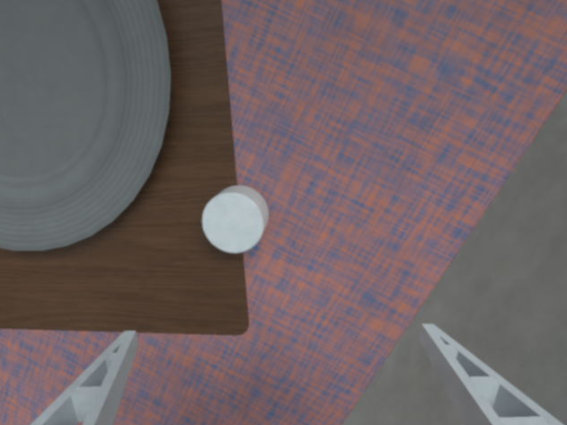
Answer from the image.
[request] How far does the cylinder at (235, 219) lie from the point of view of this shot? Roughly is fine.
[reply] 24 centimeters.
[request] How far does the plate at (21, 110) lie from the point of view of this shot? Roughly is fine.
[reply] 26 centimeters.
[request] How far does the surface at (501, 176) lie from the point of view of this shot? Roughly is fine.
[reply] 24 centimeters.
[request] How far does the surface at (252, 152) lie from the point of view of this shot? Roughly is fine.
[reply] 26 centimeters.
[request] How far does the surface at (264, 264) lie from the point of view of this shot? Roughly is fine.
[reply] 28 centimeters.
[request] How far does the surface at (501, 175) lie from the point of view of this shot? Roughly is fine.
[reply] 24 centimeters.
